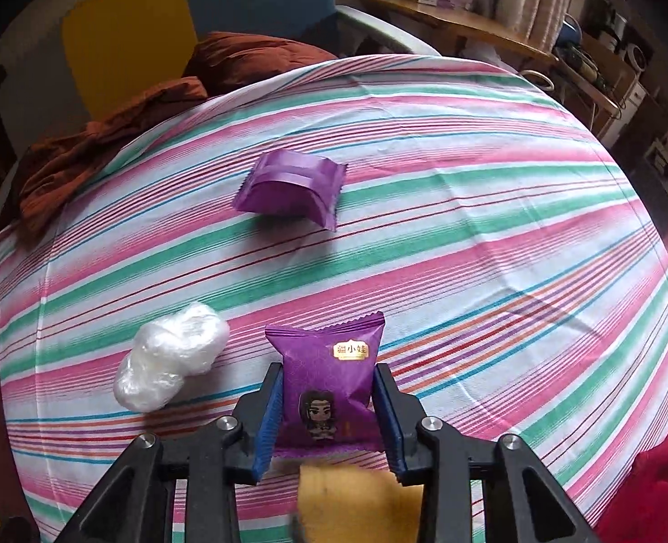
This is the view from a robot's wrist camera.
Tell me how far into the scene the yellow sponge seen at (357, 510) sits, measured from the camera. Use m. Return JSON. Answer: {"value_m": 0.075}
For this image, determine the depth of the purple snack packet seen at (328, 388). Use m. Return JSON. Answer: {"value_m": 0.095}
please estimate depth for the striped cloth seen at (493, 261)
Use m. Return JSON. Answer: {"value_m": 0.160}
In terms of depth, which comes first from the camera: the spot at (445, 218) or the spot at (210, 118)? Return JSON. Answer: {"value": "spot at (445, 218)"}
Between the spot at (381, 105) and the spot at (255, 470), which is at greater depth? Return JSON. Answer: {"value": "spot at (381, 105)"}
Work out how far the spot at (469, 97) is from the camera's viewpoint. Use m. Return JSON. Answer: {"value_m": 0.253}
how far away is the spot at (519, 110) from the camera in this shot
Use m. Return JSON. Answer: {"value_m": 0.255}
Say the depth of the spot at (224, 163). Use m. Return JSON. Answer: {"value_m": 0.199}
